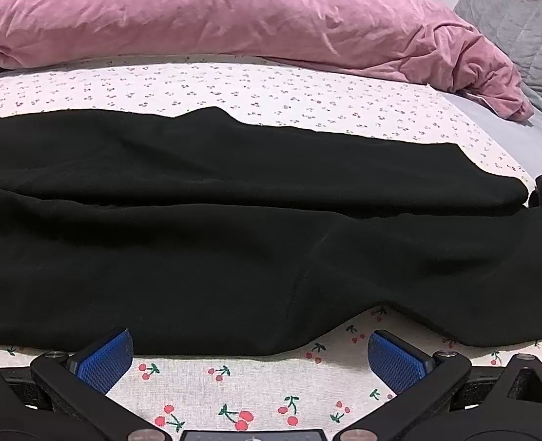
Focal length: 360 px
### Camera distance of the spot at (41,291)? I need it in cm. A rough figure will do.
approximately 20 centimetres

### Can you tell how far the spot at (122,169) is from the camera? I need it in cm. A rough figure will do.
approximately 31 centimetres

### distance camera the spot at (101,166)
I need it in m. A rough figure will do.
approximately 0.31 metres

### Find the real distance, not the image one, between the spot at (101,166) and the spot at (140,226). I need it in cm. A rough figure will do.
approximately 10 centimetres

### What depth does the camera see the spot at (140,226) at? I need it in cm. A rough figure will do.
approximately 25 centimetres

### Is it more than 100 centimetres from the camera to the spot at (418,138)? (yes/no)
no

